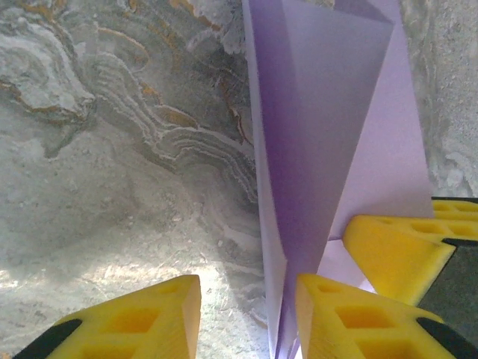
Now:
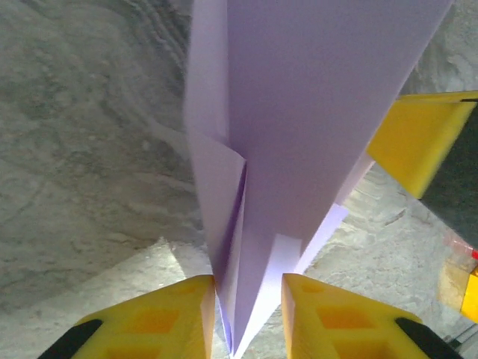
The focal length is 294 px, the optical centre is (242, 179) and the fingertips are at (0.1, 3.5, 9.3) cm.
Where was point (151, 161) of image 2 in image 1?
[222, 253]
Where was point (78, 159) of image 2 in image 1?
[179, 255]
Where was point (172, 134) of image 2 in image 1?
[237, 235]
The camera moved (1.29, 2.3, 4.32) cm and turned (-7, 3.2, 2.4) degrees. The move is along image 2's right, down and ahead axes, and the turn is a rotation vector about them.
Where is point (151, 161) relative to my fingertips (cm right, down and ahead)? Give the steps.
Match in image 1: (222, 253)
Lens distortion: small
With the camera's turn undone = (222, 253) rotated by (7, -3.2, -2.4) degrees = (208, 217)
Parallax in x = 208 − 151 = 57 px
Pixels from centre = 208 − 242 = -34 px
Depth = (focal length × move right − pixels from centre × move ahead) / parallax = (294 × 1.29 − (-34) × 4.32) / 57 = (379.26 − (-146.88)) / 57 = 526.14 / 57 = 9.2 cm
Right of the camera = (x − centre x) × depth / focal length = (151 − 242) × 9.2 / 294 = -2.8 cm
Down from the camera = (y − centre y) × depth / focal length = (161 − 179) × 9.2 / 294 = -0.6 cm
From the fingertips = (right, down, depth) − fingertips = (-2.8, -0.6, 9.2) − (0.1, 3.5, 9.3) = (-2.9, -4.1, -0.1) cm
Between the fingers? no
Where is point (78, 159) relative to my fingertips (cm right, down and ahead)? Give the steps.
Match in image 1: (179, 255)
Lens distortion: small
With the camera's turn undone = (179, 255) rotated by (7, -3.2, -2.4) degrees = (166, 221)
Parallax in x = 166 − 78 = 88 px
Pixels from centre = 166 − 242 = -76 px
Depth = (focal length × move right − pixels from centre × move ahead) / parallax = (294 × 1.29 − (-76) × 4.32) / 88 = (379.26 − (-328.32)) / 88 = 707.58 / 88 = 8.0 cm
Right of the camera = (x − centre x) × depth / focal length = (78 − 242) × 8.0 / 294 = -4.5 cm
Down from the camera = (y − centre y) × depth / focal length = (159 − 179) × 8.0 / 294 = -0.5 cm
From the fingertips = (right, down, depth) − fingertips = (-4.5, -0.5, 8.0) − (0.1, 3.5, 9.3) = (-4.6, -4.0, -1.3) cm
Between the fingers? no
